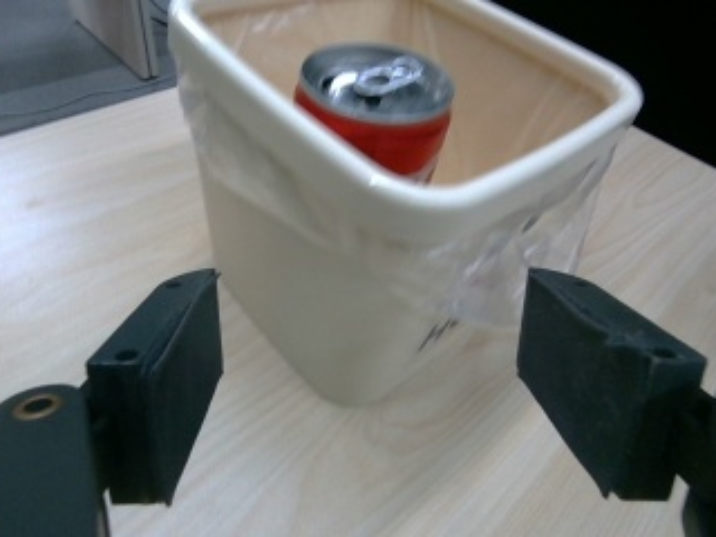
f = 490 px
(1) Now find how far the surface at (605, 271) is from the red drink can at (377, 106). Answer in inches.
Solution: 10.5 inches
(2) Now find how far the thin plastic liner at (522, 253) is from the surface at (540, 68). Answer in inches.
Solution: 4.0 inches
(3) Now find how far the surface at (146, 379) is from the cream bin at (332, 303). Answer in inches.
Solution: 5.2 inches
